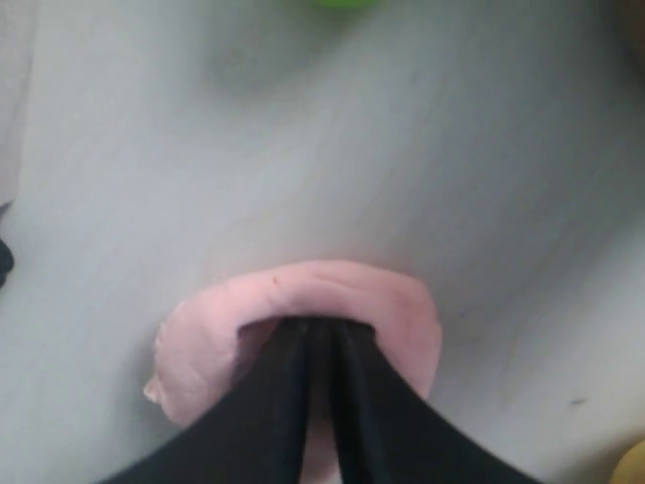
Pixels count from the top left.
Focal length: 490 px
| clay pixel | (203,348) |
